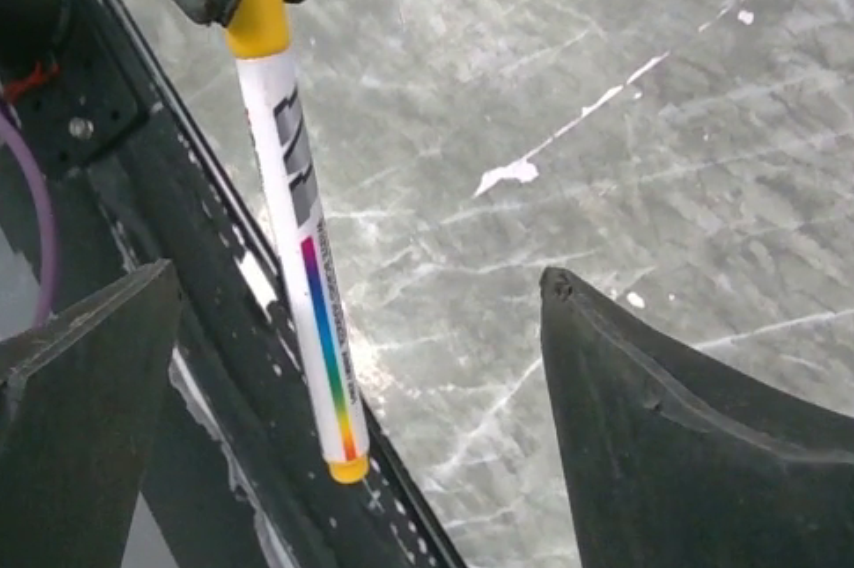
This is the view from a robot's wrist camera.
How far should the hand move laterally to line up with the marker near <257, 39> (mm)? 15 millimetres to the left
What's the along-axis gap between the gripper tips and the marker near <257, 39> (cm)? 1.8 centimetres
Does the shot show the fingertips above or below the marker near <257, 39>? below
